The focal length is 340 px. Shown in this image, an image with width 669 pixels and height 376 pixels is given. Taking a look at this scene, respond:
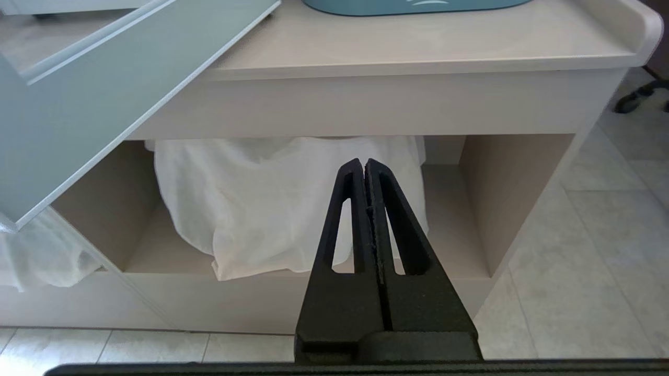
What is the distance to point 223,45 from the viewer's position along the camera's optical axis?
0.34 meters

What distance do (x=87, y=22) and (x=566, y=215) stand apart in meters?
1.46

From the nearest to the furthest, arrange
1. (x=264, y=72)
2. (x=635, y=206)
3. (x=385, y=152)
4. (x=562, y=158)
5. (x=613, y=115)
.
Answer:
(x=264, y=72), (x=562, y=158), (x=385, y=152), (x=635, y=206), (x=613, y=115)

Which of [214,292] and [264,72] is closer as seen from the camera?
[264,72]

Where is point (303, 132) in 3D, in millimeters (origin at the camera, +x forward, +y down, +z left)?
(429, -70, 42)

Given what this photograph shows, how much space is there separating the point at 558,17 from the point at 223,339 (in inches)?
43.85

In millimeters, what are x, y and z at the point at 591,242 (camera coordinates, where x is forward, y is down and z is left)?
(1170, 191, -893)

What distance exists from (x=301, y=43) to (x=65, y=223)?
1.877 ft

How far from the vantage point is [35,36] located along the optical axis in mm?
435

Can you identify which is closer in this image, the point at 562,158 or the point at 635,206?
the point at 562,158

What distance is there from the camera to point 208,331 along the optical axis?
1.04m

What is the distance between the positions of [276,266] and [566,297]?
939 mm

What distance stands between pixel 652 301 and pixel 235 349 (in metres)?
1.30

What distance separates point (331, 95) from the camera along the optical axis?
1.253 ft

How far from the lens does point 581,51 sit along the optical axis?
0.34 m

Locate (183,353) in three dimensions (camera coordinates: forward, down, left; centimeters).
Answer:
(101.8, 50.5, 46.8)

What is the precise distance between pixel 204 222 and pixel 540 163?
2.091ft

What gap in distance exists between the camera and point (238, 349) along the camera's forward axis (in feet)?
3.35

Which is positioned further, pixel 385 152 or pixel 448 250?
pixel 448 250

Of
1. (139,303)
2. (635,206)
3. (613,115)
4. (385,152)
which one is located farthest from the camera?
(613,115)

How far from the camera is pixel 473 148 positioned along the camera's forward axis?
0.80 metres

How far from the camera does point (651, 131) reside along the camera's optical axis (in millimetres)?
1487

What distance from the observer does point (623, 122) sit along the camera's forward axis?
1.52m
